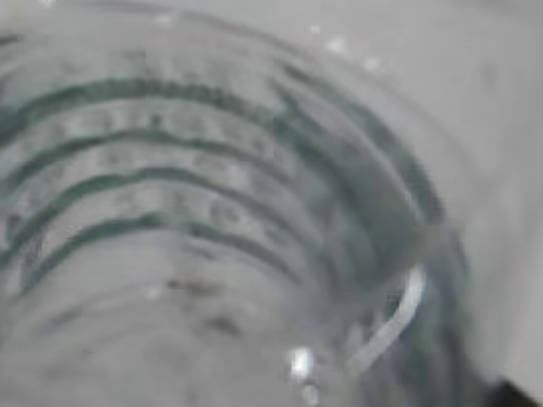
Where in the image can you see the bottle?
[146,248]

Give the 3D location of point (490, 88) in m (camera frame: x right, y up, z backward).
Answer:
(0.090, 0.048, -0.419)

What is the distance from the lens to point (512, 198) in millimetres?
377

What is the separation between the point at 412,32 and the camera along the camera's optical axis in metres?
0.426

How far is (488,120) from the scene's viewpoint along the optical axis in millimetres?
405

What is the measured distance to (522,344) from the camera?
0.333m

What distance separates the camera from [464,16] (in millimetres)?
442

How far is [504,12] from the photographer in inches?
17.83

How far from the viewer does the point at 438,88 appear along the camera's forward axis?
0.410 meters

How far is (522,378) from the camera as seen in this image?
12.76 inches
